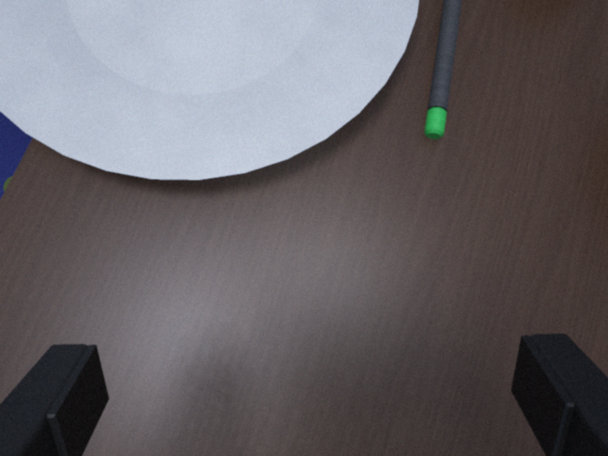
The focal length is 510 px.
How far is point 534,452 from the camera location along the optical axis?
0.17 m

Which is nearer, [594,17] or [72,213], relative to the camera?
[72,213]

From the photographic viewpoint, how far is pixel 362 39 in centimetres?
18.2

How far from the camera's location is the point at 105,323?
0.17m

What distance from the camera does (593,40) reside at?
0.662ft

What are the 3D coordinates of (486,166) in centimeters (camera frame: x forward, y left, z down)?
(18.7, -6.8, -2.3)

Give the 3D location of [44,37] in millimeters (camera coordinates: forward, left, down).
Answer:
(179, 92, -67)

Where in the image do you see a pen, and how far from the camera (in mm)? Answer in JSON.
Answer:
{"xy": [442, 69], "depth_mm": 187}

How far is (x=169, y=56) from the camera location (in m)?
0.18

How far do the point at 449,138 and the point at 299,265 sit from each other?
7.4 cm

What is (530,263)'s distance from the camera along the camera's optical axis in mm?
179

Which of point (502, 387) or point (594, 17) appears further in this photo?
point (594, 17)

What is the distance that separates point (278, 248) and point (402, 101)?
0.241 feet

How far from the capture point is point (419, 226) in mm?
180

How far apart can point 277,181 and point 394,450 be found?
98 millimetres

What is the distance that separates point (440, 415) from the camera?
16.6cm

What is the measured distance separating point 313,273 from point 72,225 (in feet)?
0.28
